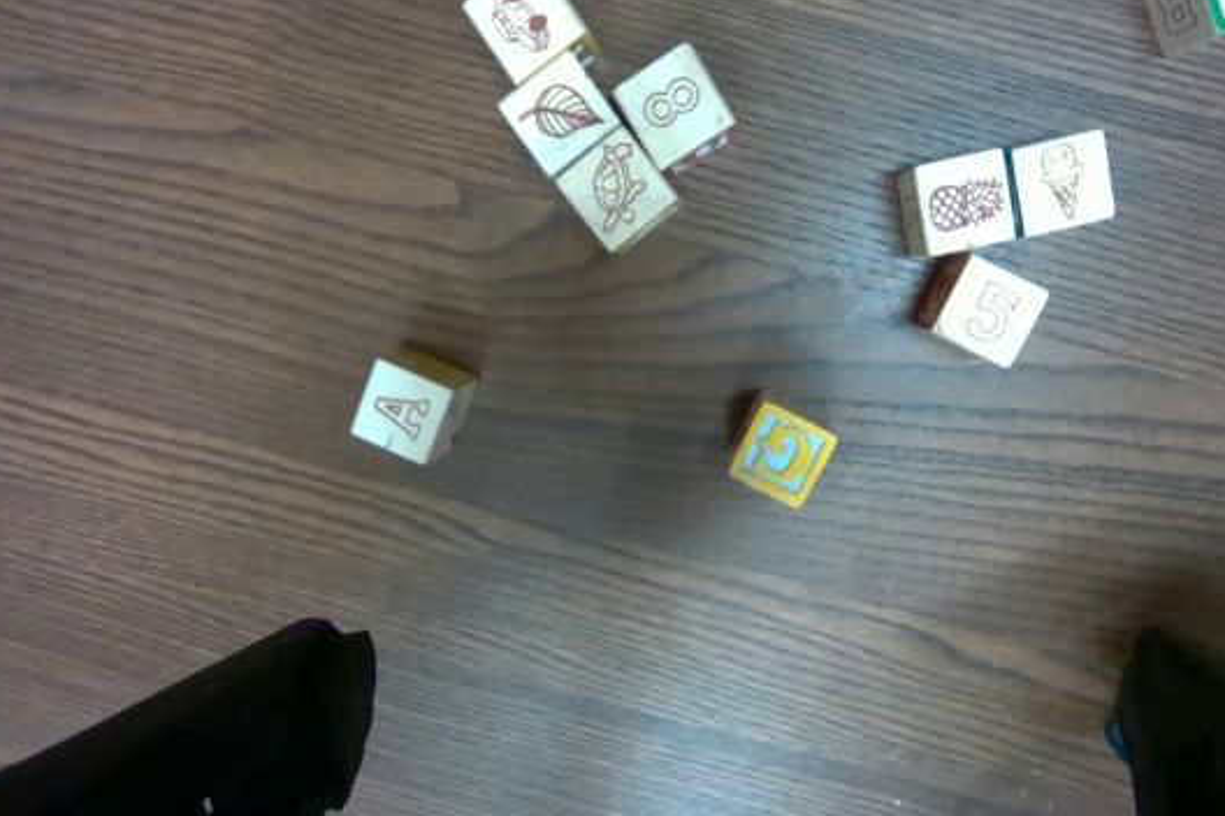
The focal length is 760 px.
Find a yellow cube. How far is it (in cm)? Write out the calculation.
Pixel: (780, 448)
Endpoints: (742, 434), (819, 473)
Size in pixels = sqrt((819 - 742)^2 + (473 - 434)^2) = 86 px
Physical size: about 3.0 cm
Depth = focal length * physical size / size in pixels = 760 * 3.0 / 86 = 26.5 cm
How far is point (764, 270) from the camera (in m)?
0.284
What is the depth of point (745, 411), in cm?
29.4
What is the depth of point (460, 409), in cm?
28.5
